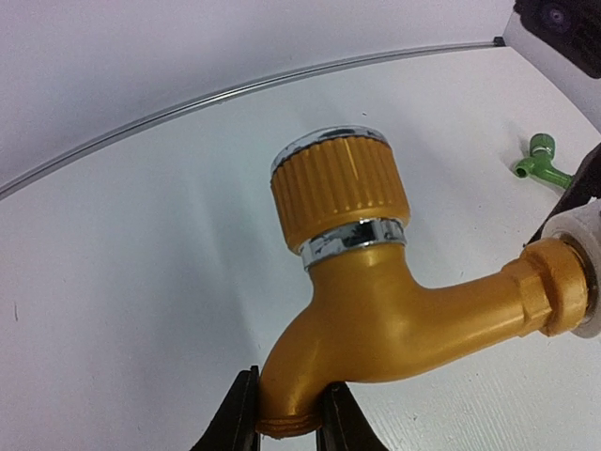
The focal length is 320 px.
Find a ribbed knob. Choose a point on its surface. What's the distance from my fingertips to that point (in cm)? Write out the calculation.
Where the fingertips would meet: at (293, 381), depth ≈ 9.4 cm
Ribbed knob: at (334, 178), depth ≈ 7.7 cm
Forward = object depth - fingertip depth = 7.7 - 9.4 = -1.7 cm
Right of the fingertips ≈ 1.0 cm
Down from the fingertips ≈ -6.2 cm
Straight-line distance = sqrt(forward^2 + right^2 + down^2) = sqrt((-1.7)^2 + 1.0^2 + (-6.2)^2) = 6.5 cm
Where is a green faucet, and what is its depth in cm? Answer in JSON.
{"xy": [537, 164], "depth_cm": 32.3}
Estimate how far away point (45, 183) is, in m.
0.34
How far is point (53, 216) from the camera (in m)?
0.32
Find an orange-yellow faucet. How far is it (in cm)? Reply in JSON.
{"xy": [372, 326], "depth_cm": 7.0}
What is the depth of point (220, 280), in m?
0.28
